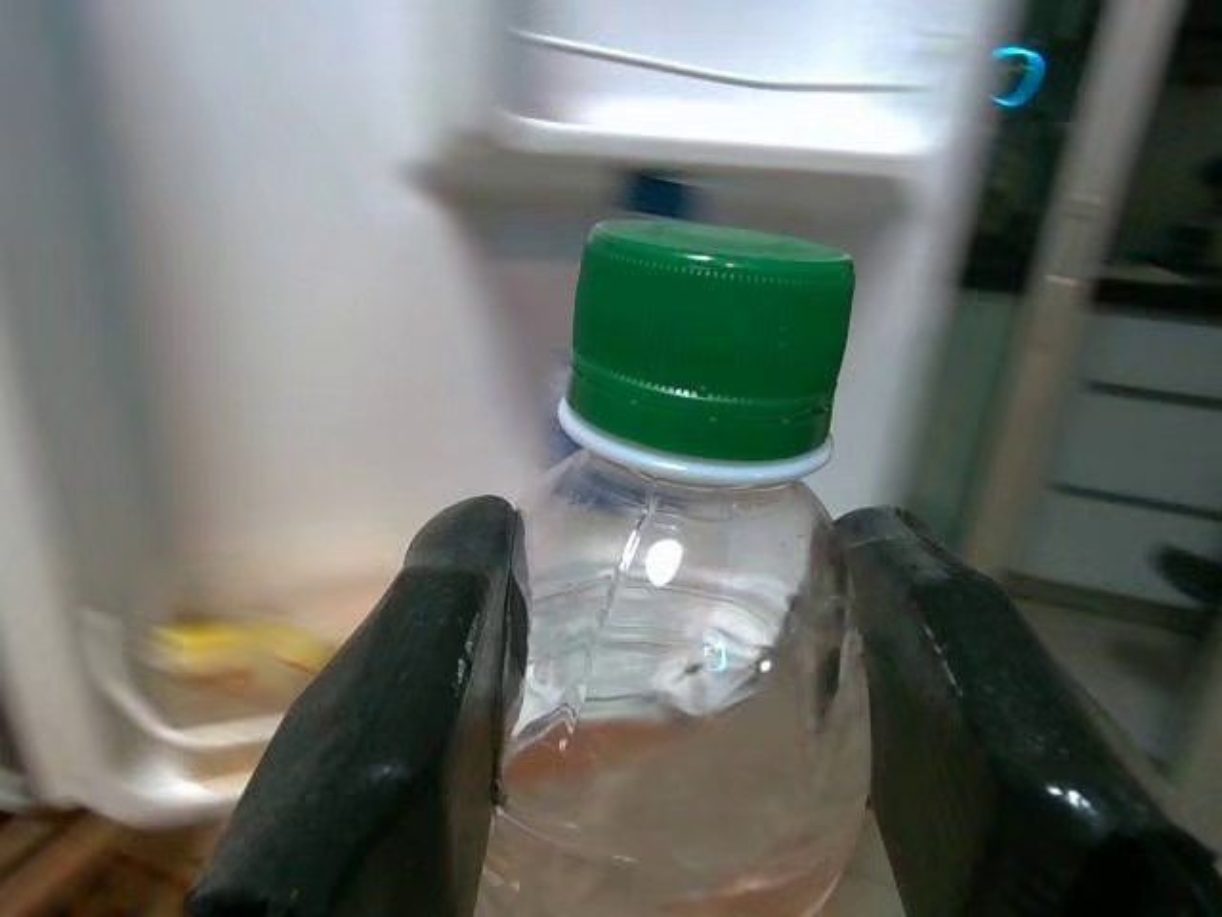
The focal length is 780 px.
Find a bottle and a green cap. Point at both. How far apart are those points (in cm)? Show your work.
Bottle: pixel (715, 591), depth ≈ 8.5 cm
Green cap: pixel (711, 329), depth ≈ 7.0 cm
Offset in the image plane ≈ 2.6 cm
Depth offset = 8.5 − 7.0 = 1.5 cm
Distance = √(offset in the image plane² + depth offset²) = √(2.6² + 1.5²) = 3.0 cm
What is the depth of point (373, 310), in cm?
28.9
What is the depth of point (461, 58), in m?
0.257
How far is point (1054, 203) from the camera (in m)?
1.085
